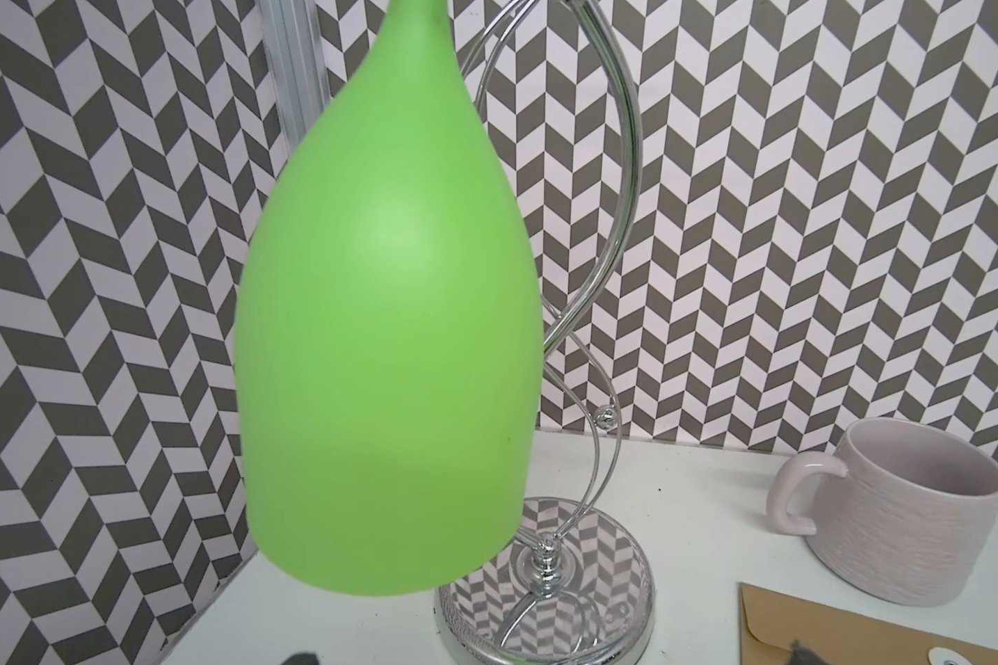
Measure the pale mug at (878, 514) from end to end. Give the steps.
True size ≈ 12.8 cm
Opposite edges: (845, 581), (923, 425)
Apparent size = √((923 − 845)² + (581 − 425)²) = 174 px
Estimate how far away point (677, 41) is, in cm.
36.8
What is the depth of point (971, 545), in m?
0.298
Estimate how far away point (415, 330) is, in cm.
9.9
